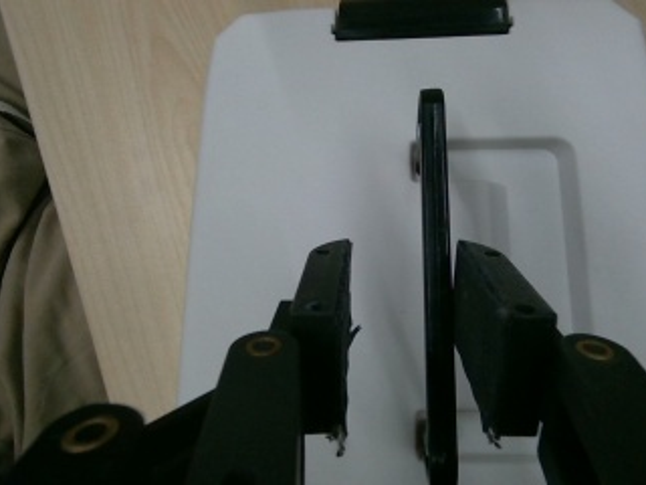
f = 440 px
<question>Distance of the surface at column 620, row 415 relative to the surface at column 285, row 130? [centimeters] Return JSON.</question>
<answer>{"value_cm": 14.2}</answer>
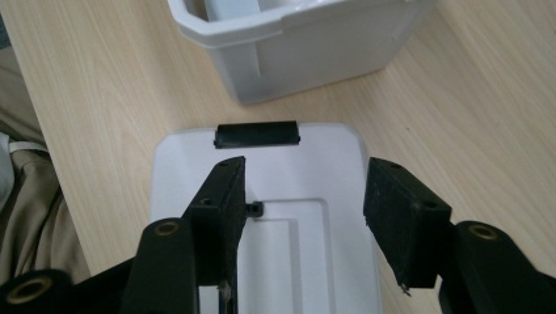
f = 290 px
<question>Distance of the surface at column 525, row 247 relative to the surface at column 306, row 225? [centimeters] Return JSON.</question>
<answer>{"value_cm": 19.5}</answer>
